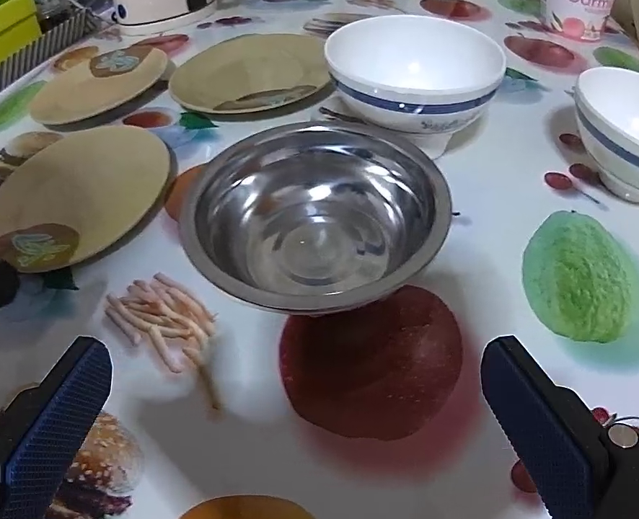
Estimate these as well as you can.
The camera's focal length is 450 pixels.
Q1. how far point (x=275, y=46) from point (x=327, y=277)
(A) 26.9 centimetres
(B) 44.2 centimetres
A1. (A)

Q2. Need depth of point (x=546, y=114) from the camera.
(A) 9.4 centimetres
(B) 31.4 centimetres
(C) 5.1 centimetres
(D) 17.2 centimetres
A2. (B)

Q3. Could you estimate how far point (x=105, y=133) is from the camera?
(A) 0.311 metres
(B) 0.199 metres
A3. (A)

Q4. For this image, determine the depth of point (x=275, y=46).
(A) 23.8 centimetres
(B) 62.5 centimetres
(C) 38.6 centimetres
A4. (C)

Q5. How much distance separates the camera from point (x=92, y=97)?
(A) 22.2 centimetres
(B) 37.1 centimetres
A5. (B)

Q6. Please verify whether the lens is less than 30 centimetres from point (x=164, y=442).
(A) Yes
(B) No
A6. (A)

